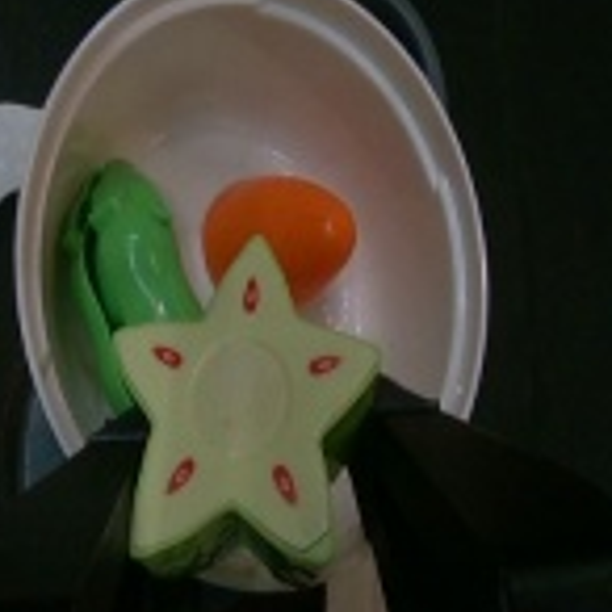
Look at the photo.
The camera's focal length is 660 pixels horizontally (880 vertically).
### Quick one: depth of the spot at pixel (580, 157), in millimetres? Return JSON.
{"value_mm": 341}

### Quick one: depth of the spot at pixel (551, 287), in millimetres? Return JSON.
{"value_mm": 322}

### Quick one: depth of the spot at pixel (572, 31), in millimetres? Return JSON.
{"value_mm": 352}

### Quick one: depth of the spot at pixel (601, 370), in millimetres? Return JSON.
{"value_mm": 325}

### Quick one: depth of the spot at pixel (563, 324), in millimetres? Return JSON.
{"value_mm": 322}

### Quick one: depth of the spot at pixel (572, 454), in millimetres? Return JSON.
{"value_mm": 313}

